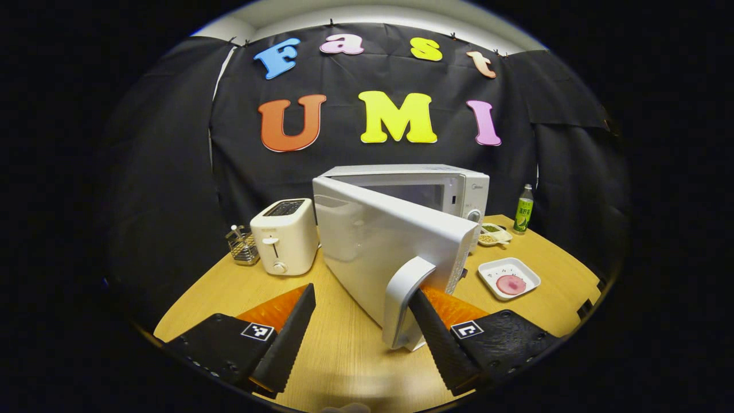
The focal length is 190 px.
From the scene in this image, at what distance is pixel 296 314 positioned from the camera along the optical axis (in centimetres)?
9.4

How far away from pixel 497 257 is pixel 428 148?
550 mm

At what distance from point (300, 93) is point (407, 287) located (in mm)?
841

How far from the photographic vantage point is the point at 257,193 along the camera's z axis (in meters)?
0.666

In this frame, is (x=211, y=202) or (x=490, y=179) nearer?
(x=211, y=202)

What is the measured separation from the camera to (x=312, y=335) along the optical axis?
0.216m

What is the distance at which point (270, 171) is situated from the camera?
2.144 feet

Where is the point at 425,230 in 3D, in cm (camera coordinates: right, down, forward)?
(4.4, 1.7, 12.7)

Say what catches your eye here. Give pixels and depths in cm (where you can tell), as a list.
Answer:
- pale toaster (285, 236): 33.6 cm
- wooden counter (241, 287): 31.2 cm
- green bottle (522, 209): 45.2 cm
- small wire rack (241, 246)

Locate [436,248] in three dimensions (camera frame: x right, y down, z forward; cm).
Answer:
(5.1, 3.1, 12.1)

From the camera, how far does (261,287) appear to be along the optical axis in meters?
0.325

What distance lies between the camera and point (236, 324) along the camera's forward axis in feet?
0.198

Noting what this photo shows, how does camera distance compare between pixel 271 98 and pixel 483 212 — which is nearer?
pixel 483 212

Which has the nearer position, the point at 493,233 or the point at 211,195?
the point at 493,233

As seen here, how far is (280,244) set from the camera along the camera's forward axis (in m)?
0.338

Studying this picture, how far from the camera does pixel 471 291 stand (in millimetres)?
293

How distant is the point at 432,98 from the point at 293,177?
0.726 metres

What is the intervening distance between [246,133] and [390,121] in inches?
24.04
